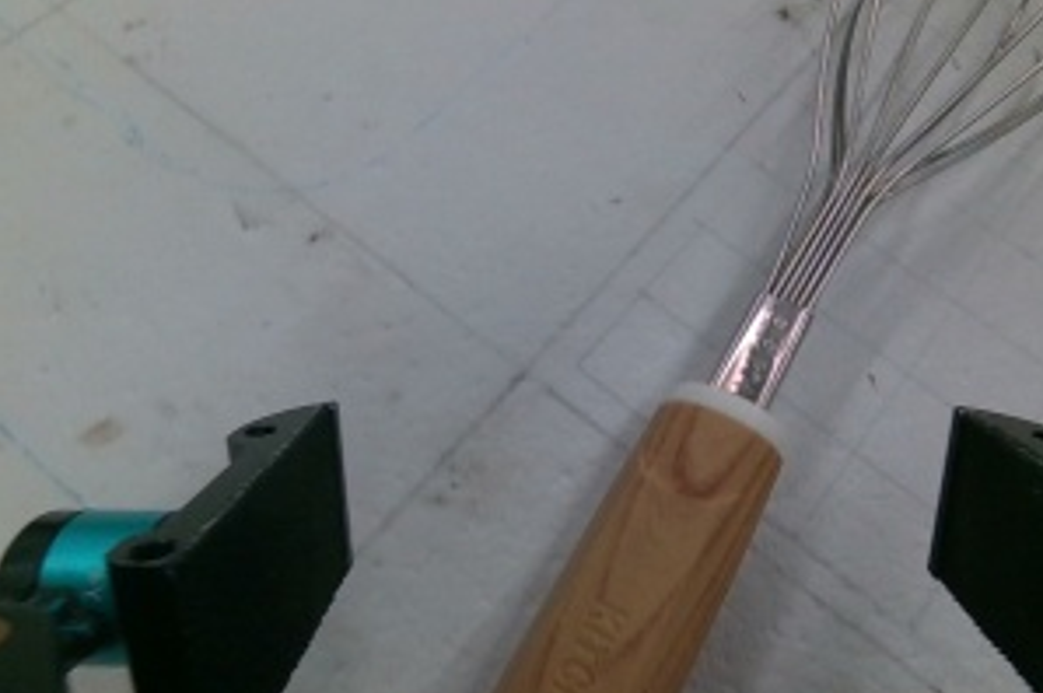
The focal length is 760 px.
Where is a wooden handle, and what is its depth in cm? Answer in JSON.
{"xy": [621, 603], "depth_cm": 10.1}
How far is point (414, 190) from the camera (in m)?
0.145
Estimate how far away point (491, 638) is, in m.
0.115
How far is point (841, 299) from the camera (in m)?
0.144
